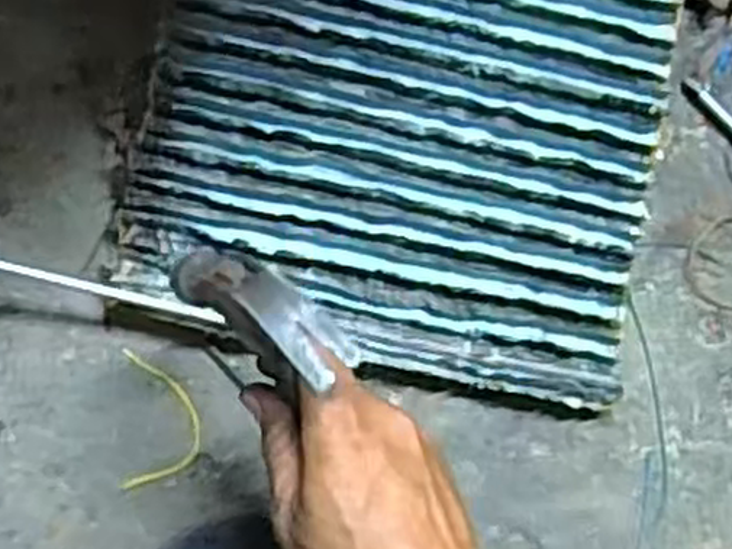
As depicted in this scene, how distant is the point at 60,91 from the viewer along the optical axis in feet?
1.870

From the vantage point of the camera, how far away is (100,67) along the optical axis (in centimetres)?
57.2

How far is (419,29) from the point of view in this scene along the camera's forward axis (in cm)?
58.0

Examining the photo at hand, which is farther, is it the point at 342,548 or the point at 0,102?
the point at 0,102

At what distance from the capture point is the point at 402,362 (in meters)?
0.588

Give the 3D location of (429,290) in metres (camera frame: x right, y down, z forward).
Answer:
(0.034, 0.008, 0.585)

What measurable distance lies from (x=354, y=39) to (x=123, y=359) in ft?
0.693

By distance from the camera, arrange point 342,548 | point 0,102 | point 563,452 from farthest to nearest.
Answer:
point 563,452, point 0,102, point 342,548

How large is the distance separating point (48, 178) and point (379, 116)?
18.1 centimetres

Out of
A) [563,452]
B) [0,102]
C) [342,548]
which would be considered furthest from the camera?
[563,452]

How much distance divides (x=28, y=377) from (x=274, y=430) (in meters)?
0.173

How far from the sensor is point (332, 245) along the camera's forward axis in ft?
1.882

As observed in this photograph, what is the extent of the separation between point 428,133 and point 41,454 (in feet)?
0.879

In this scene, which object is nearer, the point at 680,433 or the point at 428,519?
the point at 428,519

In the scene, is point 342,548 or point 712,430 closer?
point 342,548

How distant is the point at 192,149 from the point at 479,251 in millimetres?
164

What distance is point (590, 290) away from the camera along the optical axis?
60.6 cm

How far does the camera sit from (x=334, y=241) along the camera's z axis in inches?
22.60

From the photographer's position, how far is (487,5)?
1.922ft

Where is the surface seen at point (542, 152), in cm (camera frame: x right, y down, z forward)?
(9.6, -6.7, 59.8)

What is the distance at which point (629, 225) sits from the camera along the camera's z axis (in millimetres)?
606

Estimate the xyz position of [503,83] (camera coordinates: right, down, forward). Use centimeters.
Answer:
(7.4, -10.4, 59.1)

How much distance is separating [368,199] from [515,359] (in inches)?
4.65
